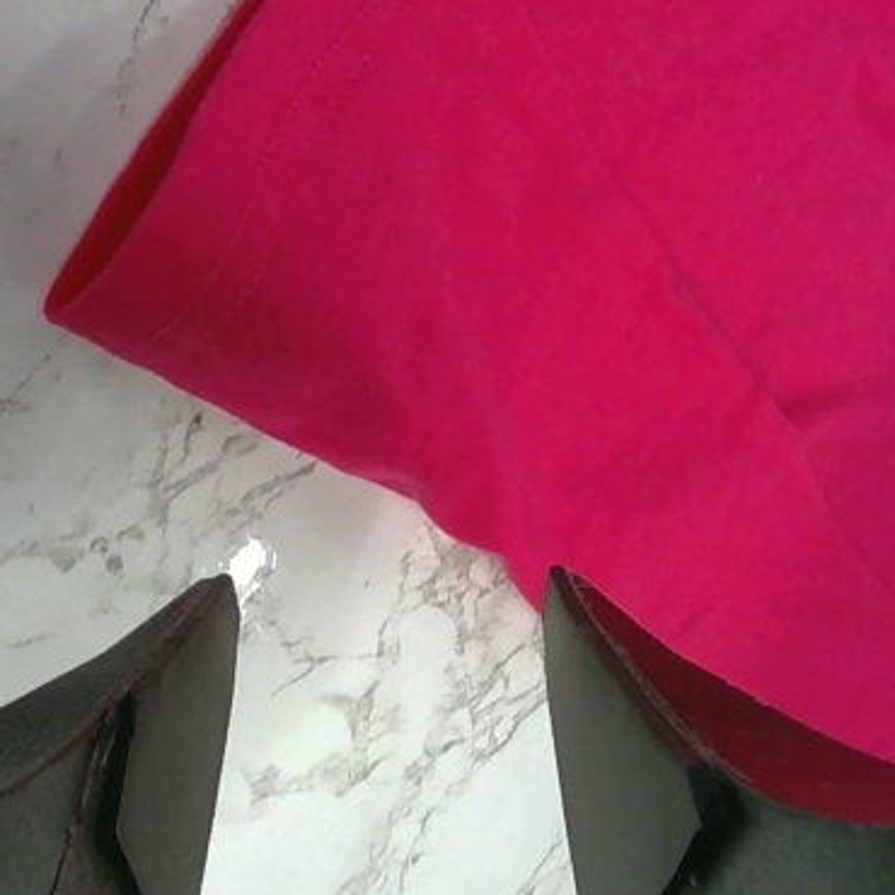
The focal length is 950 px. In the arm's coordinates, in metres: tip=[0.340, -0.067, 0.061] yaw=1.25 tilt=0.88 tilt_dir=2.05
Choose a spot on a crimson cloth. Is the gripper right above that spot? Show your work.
Crimson cloth: at (610, 223)
Going straight down, the gripper lands at: (223, 523)
Offset right in the picture ≈ 0.108 m
Offset up in the picture ≈ 0.054 m
Picture right, in the arm's axes = (cos(yaw), sin(yaw)) = (cos(1.25), sin(1.25)) = (0.315, 0.949)
Picture up, in the arm's axes = (-sin(yaw), cos(yaw)) = (-0.949, 0.315)
Move = offset right × picture right + offset up × picture up = 0.108 × (0.315, 0.949) + 0.054 × (-0.949, 0.315) = (-0.017, 0.120) m
Goal = tip + move = (0.340, -0.067) + (-0.017, 0.120) = (0.323, 0.053) m
Distance to move = √((-0.017)² + 0.120²) = 0.121 m
Lined up (within 0.02 m)? 0.121 ≥ 0.02, so no
